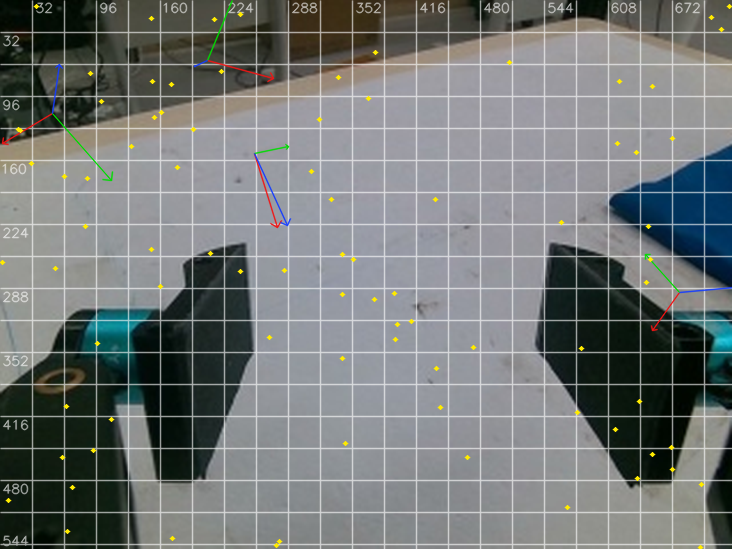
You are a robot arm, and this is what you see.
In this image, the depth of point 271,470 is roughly 185 millimetres.
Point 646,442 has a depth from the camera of 76 millimetres.
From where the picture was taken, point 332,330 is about 235 millimetres away.
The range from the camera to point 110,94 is 1778 millimetres.
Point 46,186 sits 313 millimetres from the camera.
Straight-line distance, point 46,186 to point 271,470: 250 millimetres.
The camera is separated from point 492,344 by 234 millimetres.
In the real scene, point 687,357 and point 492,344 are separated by 165 millimetres, point to point.
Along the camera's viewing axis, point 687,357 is 71 millimetres out.
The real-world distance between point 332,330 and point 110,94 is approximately 1919 millimetres.
